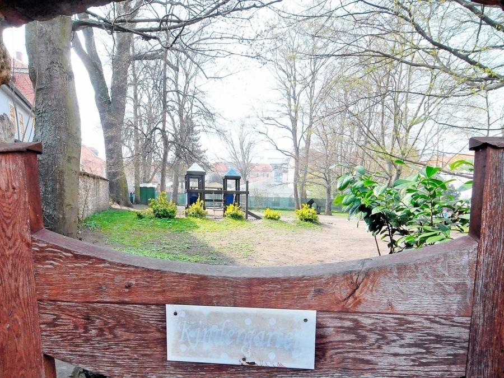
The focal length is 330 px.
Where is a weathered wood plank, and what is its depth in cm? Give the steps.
Location: (260, 287)
Opposite edges: (35, 274), (472, 287)
Size in pixels = √((472 − 35)² + (287 − 274)²) = 437 px
Physical size ≈ 87.2 cm
Distance from the camera = focal length × physical size / size in pixels = 330 × 87.2 / 437 = 65.8 cm
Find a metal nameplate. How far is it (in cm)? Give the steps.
Location: (242, 335)
Opposite edges: (168, 331), (314, 340)
Size in pixels = √((314 − 168)² + (340 − 331)²) = 146 px
Physical size ≈ 29.4 cm
Distance from the camera = focal length × physical size / size in pixels = 330 × 29.4 / 146 = 66.5 cm
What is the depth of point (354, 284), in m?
0.65
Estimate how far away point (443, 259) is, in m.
0.64
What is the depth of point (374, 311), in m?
0.65
